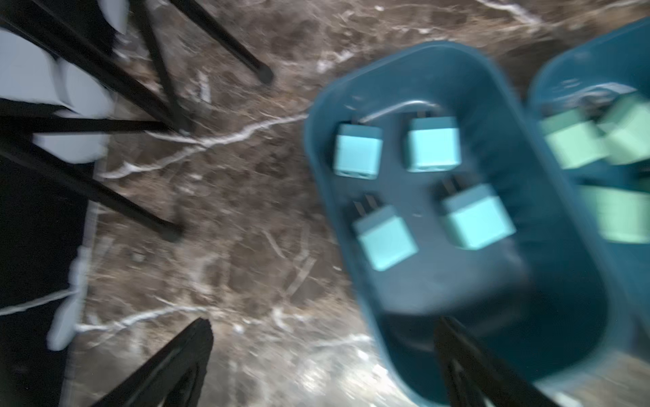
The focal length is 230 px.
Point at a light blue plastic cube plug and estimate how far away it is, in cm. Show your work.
Position in the image: (357, 154)
Endpoints: (335, 148), (380, 154)
Size in the image = √((380 − 335)² + (154 − 148)²) = 45 px
Actual size ≈ 4.3 cm
Depth = focal length × actual size ÷ size in the image = 230 × 4.3 ÷ 45 = 22.0 cm
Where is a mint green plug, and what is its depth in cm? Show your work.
Position in the image: (574, 140)
Endpoints: (563, 112), (583, 165)
Size in the image = √((583 − 563)² + (165 − 112)²) = 57 px
Actual size ≈ 4.7 cm
Depth = focal length × actual size ÷ size in the image = 230 × 4.7 ÷ 57 = 19.0 cm
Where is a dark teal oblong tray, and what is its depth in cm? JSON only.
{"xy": [529, 291], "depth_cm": 20.3}
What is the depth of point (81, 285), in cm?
25.5
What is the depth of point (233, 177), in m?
0.26
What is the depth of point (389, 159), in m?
0.24
